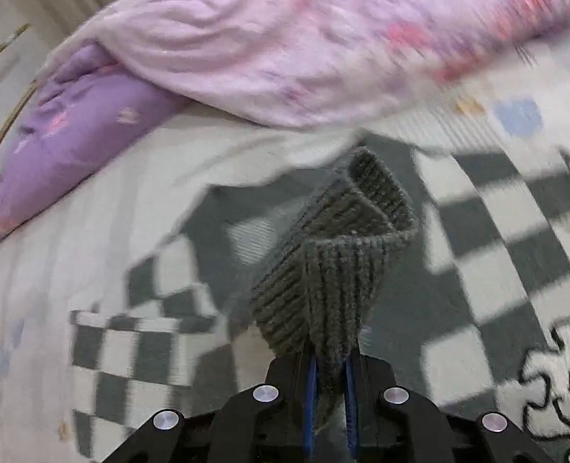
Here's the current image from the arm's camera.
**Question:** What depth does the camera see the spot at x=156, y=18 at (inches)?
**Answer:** 16.8 inches

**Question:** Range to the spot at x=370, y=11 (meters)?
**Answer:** 0.314 meters

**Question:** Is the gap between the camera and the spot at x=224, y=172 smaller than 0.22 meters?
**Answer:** no

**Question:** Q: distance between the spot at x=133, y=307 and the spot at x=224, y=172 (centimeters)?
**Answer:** 18.6 centimeters

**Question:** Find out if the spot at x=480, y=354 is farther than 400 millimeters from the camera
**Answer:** no

